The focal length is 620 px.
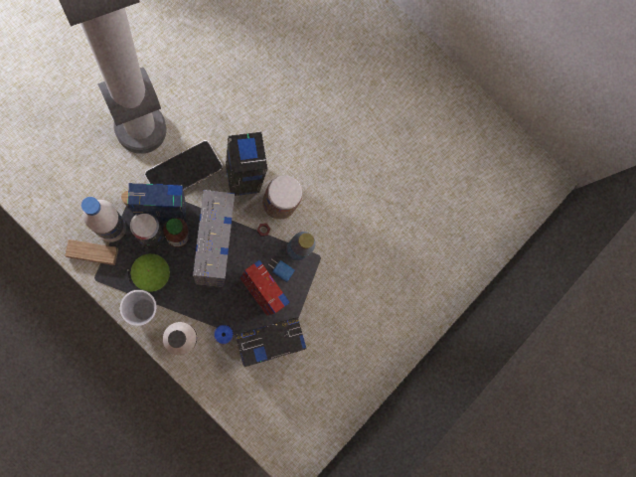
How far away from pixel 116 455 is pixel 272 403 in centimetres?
79.9

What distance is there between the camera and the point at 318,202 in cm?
135.3

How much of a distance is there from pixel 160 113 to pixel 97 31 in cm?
50.4

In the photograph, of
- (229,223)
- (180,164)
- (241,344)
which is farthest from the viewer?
(180,164)

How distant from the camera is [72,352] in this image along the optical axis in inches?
72.21

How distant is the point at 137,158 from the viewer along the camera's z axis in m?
1.300

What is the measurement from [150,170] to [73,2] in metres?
0.618

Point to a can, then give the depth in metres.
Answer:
[147, 230], 1.147 metres

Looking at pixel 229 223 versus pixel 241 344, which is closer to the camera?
pixel 229 223

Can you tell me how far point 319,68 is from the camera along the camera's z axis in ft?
4.594

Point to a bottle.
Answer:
(300, 245)

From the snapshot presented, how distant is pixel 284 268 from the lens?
4.263ft

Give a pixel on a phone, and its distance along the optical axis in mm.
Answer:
(186,167), 1304 mm

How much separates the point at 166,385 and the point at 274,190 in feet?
3.012

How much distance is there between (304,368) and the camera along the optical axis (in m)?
1.294

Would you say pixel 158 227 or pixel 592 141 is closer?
pixel 158 227

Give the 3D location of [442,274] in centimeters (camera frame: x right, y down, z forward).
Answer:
(27.4, 8.0, 137.6)

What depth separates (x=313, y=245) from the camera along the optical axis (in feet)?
4.028

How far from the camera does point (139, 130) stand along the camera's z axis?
1.222 m

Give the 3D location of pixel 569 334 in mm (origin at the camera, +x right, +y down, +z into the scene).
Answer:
(844, 322, 2113)
